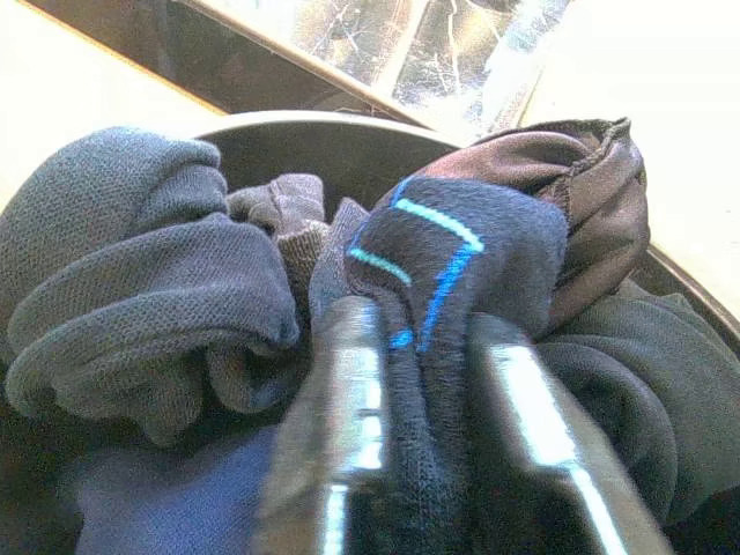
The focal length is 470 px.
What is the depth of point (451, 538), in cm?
6.7
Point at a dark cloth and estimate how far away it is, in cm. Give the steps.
Position in the image: (582, 167)
Edge pixels: (509, 130), (628, 270)
Span in the image = √((628 - 509)² + (270 - 130)²) = 184 px
Actual span ≈ 6.9 cm
Depth = focal length × actual span / span in the image = 470 × 6.9 / 184 = 17.6 cm
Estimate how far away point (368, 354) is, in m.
0.073
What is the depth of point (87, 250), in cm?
10.8
